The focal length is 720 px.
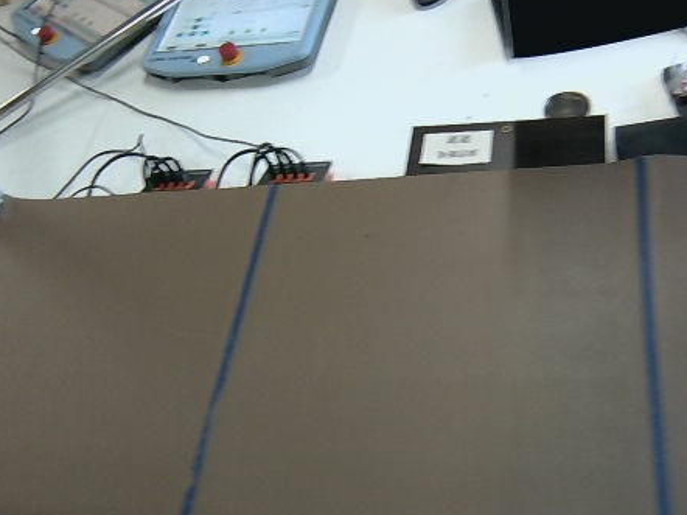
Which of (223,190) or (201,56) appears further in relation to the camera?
(201,56)

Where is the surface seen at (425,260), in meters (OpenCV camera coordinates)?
(0.082, 0.003, 0.719)

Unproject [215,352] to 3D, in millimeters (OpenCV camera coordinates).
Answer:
(-128, 96, 729)

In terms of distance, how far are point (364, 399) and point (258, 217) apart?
26.9 centimetres

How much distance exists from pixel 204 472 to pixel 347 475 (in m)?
0.14

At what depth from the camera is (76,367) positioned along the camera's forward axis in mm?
770

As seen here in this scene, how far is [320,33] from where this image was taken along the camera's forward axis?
3.722 feet

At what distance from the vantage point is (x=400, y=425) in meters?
0.62

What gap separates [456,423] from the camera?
2.000 ft

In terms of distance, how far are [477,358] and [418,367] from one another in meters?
0.06

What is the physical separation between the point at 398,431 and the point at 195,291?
0.29 meters

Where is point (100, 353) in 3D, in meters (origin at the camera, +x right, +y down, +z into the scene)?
(-0.255, 0.102, 0.772)

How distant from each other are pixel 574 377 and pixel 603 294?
8.7 cm

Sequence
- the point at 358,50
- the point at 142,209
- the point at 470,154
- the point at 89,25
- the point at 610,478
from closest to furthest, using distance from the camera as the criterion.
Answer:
1. the point at 610,478
2. the point at 470,154
3. the point at 142,209
4. the point at 358,50
5. the point at 89,25

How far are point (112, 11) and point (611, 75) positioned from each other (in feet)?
2.87

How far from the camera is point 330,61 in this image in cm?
111.0

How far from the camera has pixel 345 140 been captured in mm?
998

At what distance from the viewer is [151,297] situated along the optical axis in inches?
31.35

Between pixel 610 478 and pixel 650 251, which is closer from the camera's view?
pixel 610 478

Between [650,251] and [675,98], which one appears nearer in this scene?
[650,251]

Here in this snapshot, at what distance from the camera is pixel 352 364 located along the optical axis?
675 millimetres

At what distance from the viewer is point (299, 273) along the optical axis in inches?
29.77

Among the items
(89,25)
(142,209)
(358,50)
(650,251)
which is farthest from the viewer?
(89,25)
